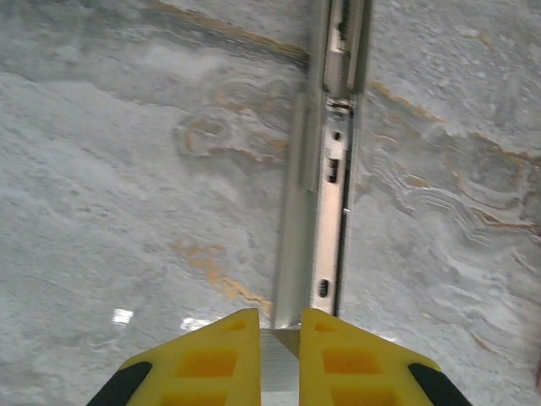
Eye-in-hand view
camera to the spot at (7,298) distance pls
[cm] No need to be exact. Maybe 17 centimeters.
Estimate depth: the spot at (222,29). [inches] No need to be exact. About 6 inches.
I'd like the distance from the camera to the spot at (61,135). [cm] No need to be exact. Maybe 16 centimeters.
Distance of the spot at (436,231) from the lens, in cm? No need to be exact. Looks like 19 centimeters.
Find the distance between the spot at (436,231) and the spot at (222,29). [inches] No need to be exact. 6 inches
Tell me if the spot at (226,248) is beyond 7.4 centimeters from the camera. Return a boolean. true
